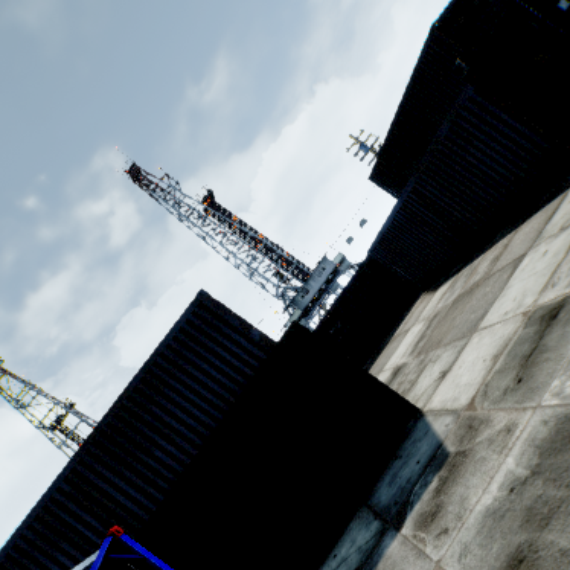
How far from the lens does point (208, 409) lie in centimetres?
1319

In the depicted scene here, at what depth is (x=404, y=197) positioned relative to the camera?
16.3 m

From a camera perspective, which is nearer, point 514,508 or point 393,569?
point 514,508

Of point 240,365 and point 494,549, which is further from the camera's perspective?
point 240,365

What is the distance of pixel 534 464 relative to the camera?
170 inches

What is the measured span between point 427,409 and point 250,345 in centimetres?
623

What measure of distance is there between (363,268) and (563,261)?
1704 centimetres

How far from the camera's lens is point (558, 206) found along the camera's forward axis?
1014 cm

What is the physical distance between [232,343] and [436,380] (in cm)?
620

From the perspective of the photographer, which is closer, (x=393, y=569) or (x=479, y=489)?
(x=479, y=489)

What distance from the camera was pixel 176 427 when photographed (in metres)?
13.0

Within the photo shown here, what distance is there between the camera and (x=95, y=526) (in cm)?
1223

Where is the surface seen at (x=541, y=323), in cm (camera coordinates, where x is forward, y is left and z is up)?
(657, -351, -58)

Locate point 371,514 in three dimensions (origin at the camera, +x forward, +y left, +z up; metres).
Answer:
(7.46, -1.41, -3.79)

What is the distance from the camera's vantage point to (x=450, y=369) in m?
9.11

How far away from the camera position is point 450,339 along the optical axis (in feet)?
35.5

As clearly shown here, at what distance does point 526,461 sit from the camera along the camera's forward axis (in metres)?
4.47

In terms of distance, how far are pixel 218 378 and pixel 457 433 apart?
8151 mm

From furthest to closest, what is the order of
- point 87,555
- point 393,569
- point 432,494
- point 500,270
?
point 87,555 → point 500,270 → point 432,494 → point 393,569

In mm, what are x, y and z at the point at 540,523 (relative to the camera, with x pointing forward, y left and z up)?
(3631, -2061, -1935)

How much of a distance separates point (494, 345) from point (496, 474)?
3321 millimetres

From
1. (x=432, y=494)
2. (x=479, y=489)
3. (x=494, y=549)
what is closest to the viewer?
(x=494, y=549)

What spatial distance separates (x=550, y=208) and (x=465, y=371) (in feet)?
15.4
